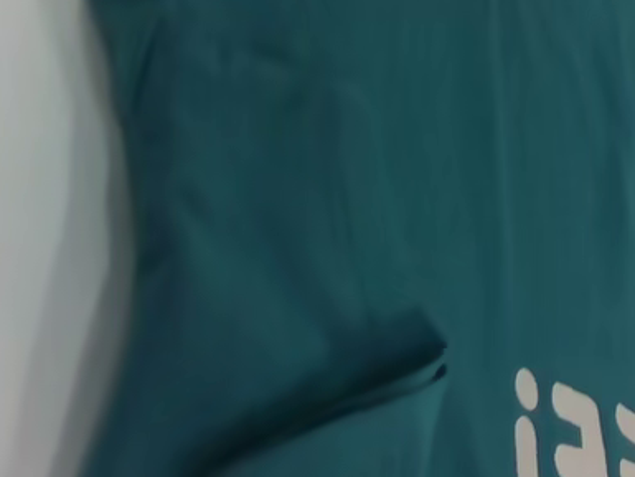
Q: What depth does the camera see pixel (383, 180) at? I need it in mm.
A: Roughly 299 mm
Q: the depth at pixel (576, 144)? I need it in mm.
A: Roughly 402 mm
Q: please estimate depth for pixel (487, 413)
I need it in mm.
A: Roughly 302 mm
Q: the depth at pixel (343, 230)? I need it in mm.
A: Roughly 278 mm
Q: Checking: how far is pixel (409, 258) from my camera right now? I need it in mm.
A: Roughly 297 mm
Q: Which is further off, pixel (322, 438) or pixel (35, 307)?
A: Pixel (322, 438)
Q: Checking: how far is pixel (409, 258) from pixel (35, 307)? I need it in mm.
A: Roughly 124 mm
